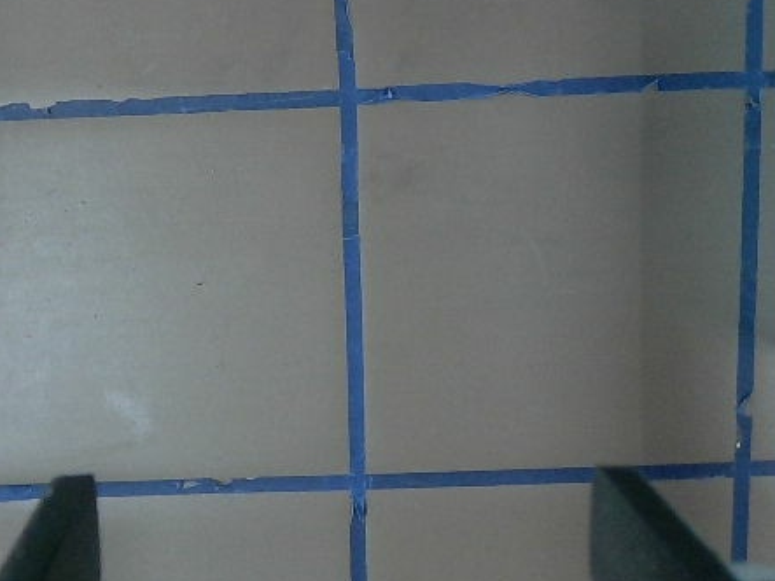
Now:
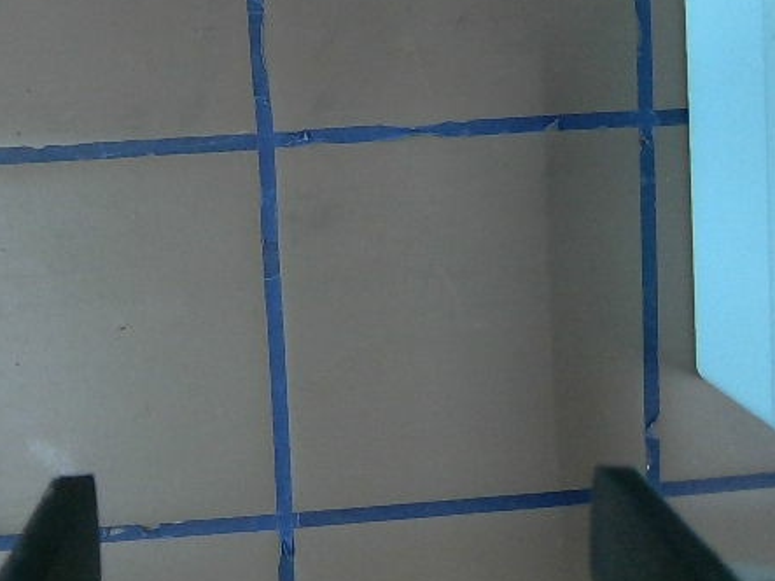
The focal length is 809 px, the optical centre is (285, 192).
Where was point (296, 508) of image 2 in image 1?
[369, 470]
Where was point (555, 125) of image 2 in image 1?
[654, 85]
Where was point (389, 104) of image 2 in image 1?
[477, 60]
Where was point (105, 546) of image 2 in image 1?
[178, 499]
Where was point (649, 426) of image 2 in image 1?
[742, 402]
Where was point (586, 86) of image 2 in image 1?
[690, 44]
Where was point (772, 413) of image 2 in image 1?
out of view
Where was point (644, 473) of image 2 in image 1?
[734, 451]
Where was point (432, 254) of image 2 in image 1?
[518, 218]
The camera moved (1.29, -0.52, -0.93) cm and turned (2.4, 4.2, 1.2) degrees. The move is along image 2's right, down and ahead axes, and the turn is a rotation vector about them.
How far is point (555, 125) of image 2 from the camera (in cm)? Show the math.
In image 1: (654, 85)
Lens distortion: small
With the camera's turn undone = (654, 85) rotated by (-2.4, -4.2, -1.2) degrees = (581, 115)
Parallax in x = 581 - 555 = 26 px
Pixels from centre = 581 - 285 = 296 px
Depth = (focal length · move right - pixels from centre · move ahead) / parallax = (809 · 1.29 - 296 · (-0.93)) / 26 = (1043.61 - (-275.28)) / 26 = 1318.89 / 26 = 50.7 cm
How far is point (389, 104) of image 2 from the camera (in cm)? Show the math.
In image 1: (477, 60)
Lens distortion: small
With the camera's turn undone = (477, 60) rotated by (-2.4, -4.2, -1.2) degrees = (412, 93)
Parallax in x = 412 - 389 = 23 px
Pixels from centre = 412 - 285 = 127 px
Depth = (focal length · move right - pixels from centre · move ahead) / parallax = (809 · 1.29 - 127 · (-0.93)) / 23 = (1043.61 - (-118.11)) / 23 = 1161.72 / 23 = 50.5 cm
